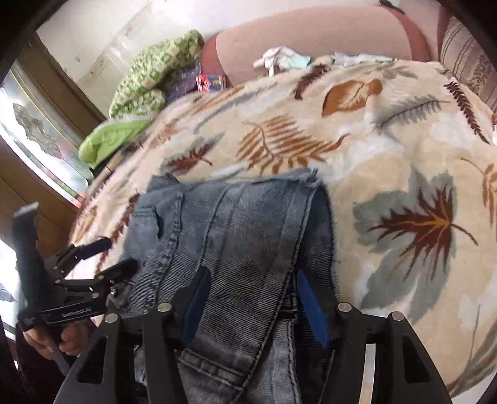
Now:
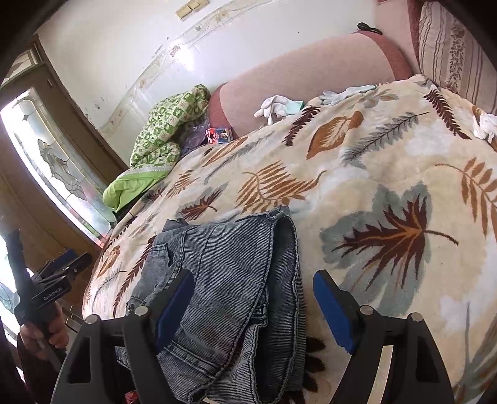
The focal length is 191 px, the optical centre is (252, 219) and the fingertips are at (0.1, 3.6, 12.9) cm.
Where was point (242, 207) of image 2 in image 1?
[246, 163]
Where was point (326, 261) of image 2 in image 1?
[360, 242]
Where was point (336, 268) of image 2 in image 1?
[372, 251]
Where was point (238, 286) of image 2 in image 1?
[261, 271]
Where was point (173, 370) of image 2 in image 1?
[186, 380]
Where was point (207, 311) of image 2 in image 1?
[223, 305]
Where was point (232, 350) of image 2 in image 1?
[259, 353]
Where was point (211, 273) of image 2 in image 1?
[223, 253]
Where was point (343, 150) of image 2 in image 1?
[369, 116]
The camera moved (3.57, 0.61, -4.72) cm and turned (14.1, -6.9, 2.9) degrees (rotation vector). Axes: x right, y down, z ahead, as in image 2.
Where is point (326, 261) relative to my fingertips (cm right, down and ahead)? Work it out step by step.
Same point in image 1: (360, 242)
Lens distortion: too large to triangulate
Depth ≈ 16.2 cm
Right of the camera ≈ 6.8 cm
Down from the camera ≈ 3.8 cm
From the fingertips = (right, down, depth) − fingertips = (6.8, 3.8, 16.2) − (0.1, 3.6, 12.9) = (6.7, 0.2, 3.3) cm
Would the fingertips close on that exact spot? no
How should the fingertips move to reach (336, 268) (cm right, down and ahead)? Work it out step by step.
Same point in image 1: (372, 251)
Lens distortion: too large to triangulate
Depth ≈ 15.2 cm
Right of the camera ≈ 7.4 cm
Down from the camera ≈ 4.3 cm
From the fingertips = (right, down, depth) − fingertips = (7.4, 4.3, 15.2) − (0.1, 3.6, 12.9) = (7.3, 0.7, 2.3) cm
Would the fingertips close on that exact spot? no
